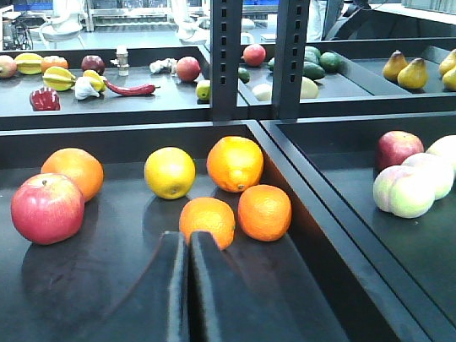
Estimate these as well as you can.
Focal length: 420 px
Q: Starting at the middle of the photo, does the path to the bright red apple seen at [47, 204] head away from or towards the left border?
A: towards
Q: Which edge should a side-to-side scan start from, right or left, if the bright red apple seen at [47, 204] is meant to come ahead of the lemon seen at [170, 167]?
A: left
